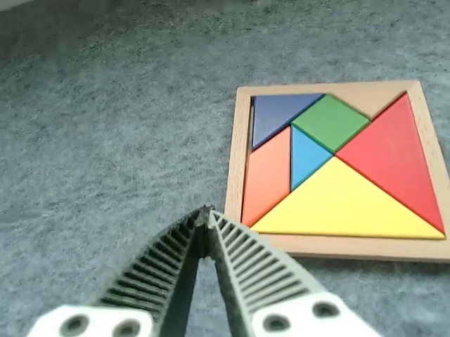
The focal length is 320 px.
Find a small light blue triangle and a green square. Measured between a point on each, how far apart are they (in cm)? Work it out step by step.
Small light blue triangle: at (306, 156), depth ~ 19.1 cm
Green square: at (330, 121), depth ~ 20.0 cm
Gap in the image plane ~ 2.9 cm
Depth gap = 20.0 - 19.1 = 0.9 cm
Distance = sqrt(gap in the image plane**2 + depth gap**2) = sqrt(2.9**2 + 0.9**2) = 3.0 cm
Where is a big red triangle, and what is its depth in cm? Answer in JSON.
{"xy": [389, 161], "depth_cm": 17.9}
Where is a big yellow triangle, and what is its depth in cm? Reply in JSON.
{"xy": [344, 207], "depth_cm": 16.9}
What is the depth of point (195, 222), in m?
0.117
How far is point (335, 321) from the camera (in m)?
0.070
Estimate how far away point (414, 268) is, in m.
0.157
